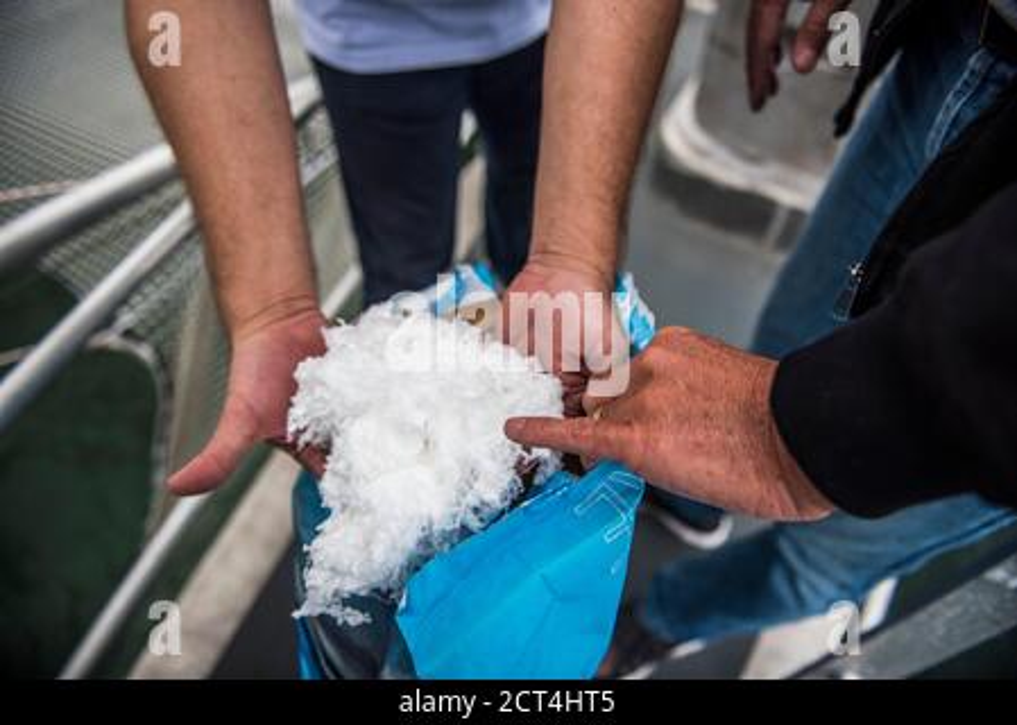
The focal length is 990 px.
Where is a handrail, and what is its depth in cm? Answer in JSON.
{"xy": [164, 542], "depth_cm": 118.9}
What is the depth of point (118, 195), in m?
0.965
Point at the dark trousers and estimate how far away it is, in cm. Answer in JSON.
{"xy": [431, 159], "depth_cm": 113.8}
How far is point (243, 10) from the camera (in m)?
0.872
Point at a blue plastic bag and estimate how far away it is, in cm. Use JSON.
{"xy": [533, 574], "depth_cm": 72.0}
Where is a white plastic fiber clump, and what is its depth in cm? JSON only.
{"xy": [411, 447], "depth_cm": 77.2}
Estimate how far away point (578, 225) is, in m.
0.887
